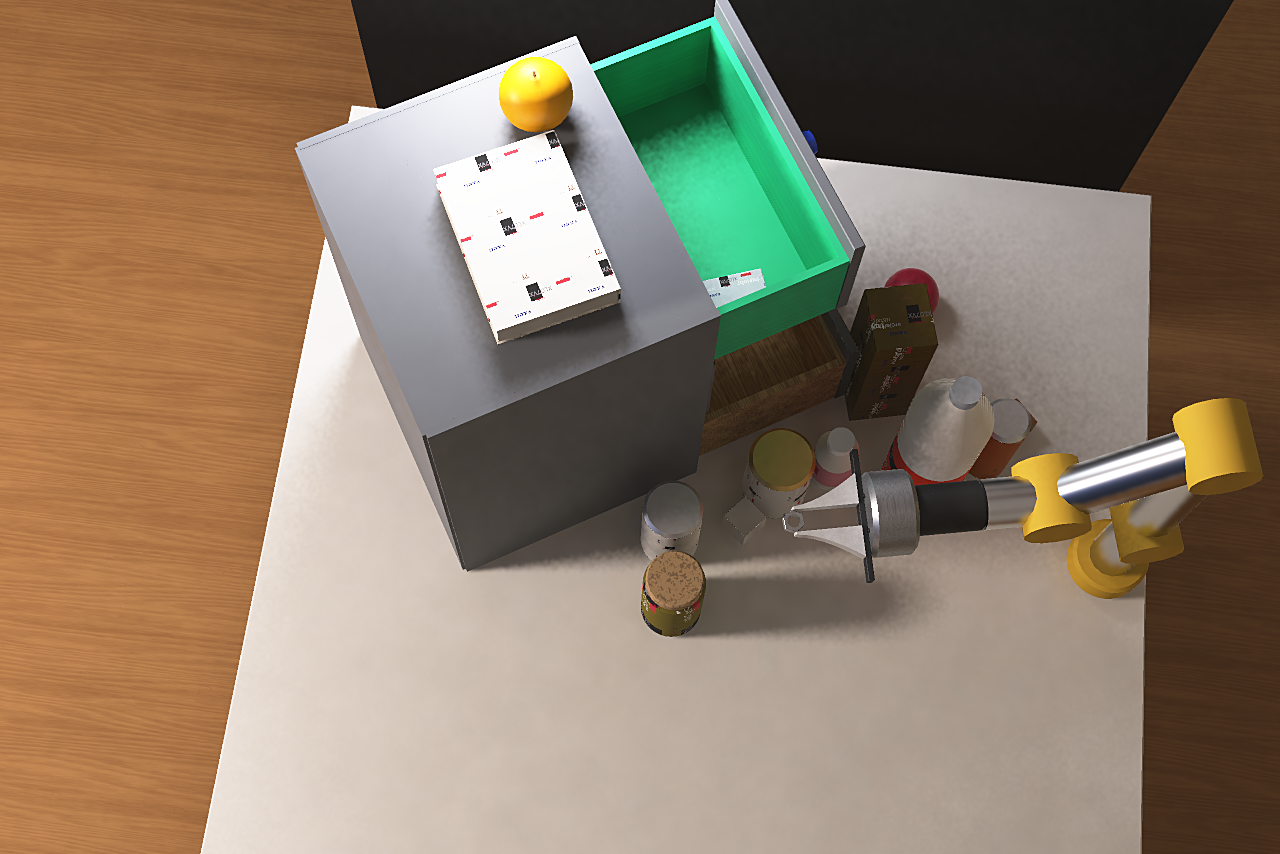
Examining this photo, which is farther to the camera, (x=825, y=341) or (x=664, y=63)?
(x=825, y=341)

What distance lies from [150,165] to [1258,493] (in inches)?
73.30

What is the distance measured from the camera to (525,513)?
182.3cm

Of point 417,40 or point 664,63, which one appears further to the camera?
point 417,40

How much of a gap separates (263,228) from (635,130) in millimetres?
1160

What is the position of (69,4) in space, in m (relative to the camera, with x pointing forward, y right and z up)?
(2.900, -0.980, 0.725)

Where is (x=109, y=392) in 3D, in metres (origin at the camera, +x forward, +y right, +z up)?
(2.658, -0.835, 0.054)

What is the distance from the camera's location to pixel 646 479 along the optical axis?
1.91 metres

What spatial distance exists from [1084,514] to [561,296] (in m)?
0.55

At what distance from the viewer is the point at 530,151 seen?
61.65 inches

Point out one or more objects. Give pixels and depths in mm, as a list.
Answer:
- jar (672, 593): 1783 mm

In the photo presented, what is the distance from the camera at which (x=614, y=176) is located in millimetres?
1593

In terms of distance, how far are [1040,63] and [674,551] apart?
77.2 cm

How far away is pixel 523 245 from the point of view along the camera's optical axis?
1.53 m

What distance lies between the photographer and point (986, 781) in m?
1.85

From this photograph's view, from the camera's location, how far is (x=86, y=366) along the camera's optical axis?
8.767ft

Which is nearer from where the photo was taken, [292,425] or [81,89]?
[292,425]

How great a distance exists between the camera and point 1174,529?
176.0 cm
